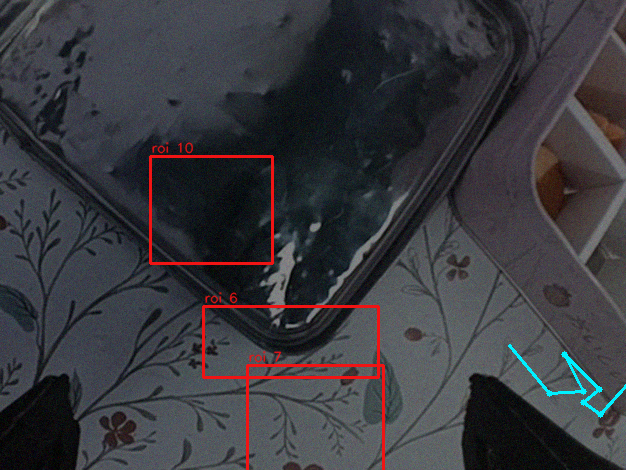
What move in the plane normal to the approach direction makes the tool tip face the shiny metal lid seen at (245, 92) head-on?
left 1.0 centimetres and up 3.6 centimetres
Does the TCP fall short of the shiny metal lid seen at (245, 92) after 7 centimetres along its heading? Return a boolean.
true
